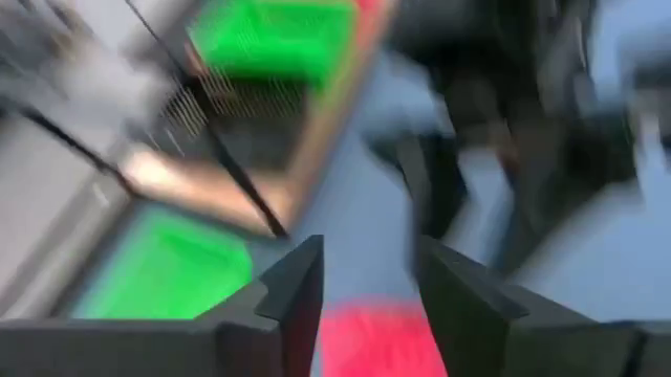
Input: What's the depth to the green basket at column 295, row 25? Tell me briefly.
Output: Close to 44.1 cm.
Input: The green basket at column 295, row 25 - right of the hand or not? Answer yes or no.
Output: no
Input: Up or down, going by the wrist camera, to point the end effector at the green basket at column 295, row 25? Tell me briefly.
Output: Up, toward the green basket at column 295, row 25.
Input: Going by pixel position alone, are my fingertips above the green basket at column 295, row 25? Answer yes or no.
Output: No.
